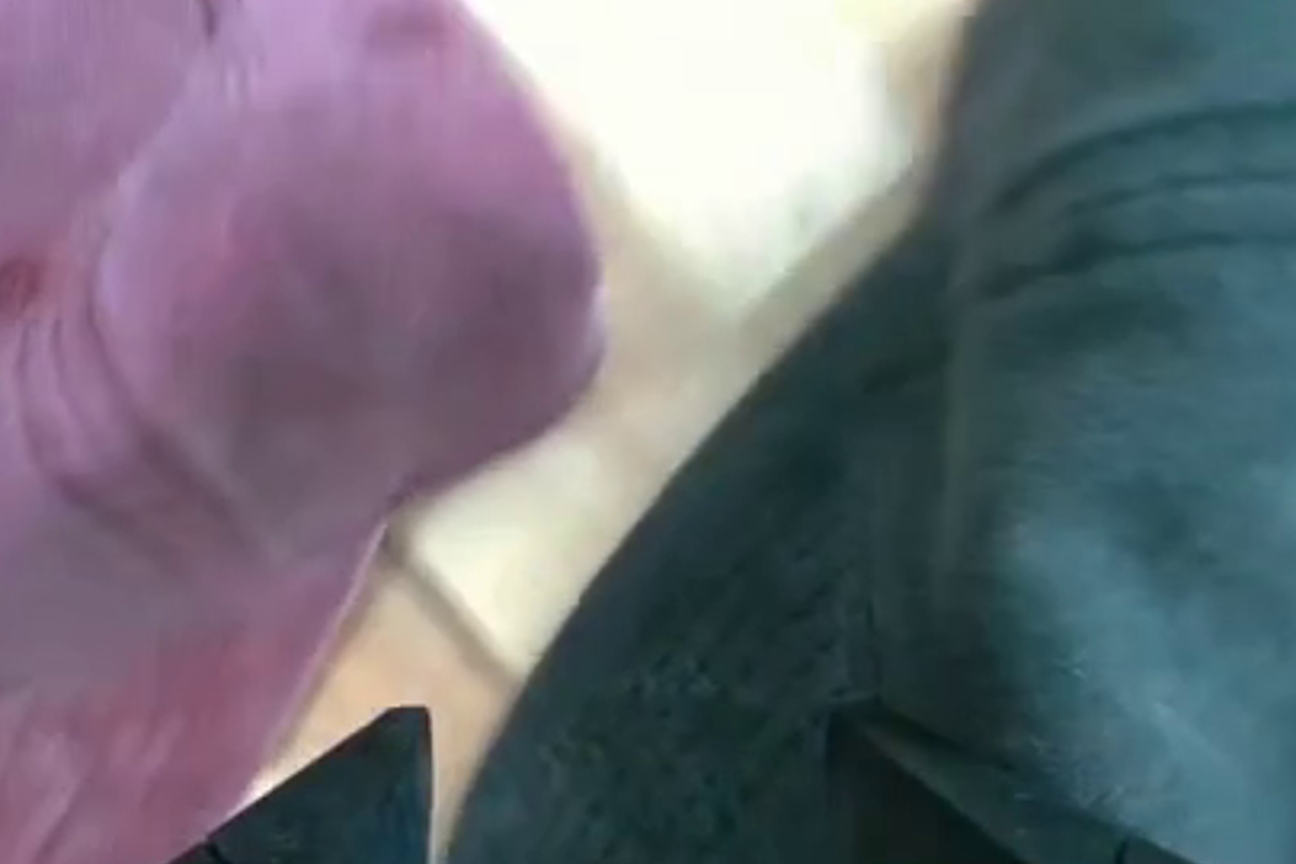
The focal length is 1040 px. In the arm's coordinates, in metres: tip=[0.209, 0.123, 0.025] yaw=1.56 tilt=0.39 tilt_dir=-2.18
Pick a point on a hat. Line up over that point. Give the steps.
Hat: pixel (33, 289)
Going straight down, the gripper lands at: (679, 703)
Error right in the image ~ -0.080 m
Error up in the image ~ 0.050 m
Image right, in the arm's axes = (cos(yaw), sin(yaw)) = (cos(1.56), sin(1.56)) = (0.011, 1.000)
Image up, in the arm's axes = (-sin(yaw), cos(yaw)) = (-1.000, 0.011)
Move = error right * image right + error up * image up = -0.080 * (0.011, 1.000) + 0.050 * (-1.000, 0.011) = (-0.051, -0.079) m
Target = tip + move = (0.209, 0.123) + (-0.051, -0.079) = (0.158, 0.044) m
Length of the move = sqrt((-0.051)**2 + (-0.079)**2) = 0.094 m
Lined up to begin with (within 0.02 m)? 0.094 >= 0.02, so no
